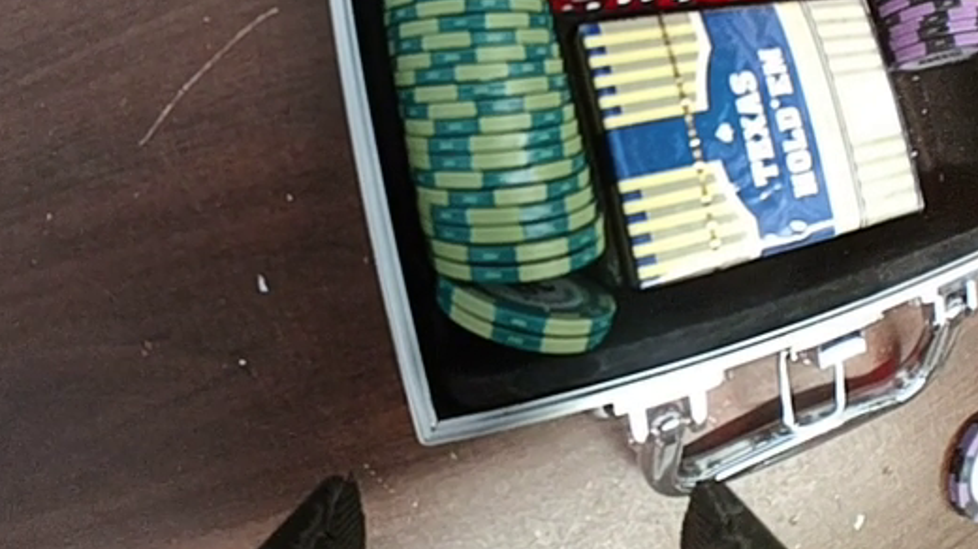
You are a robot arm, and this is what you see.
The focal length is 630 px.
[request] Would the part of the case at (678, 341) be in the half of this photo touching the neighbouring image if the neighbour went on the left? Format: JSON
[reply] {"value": "no"}
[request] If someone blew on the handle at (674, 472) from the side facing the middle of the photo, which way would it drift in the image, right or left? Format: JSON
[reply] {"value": "right"}
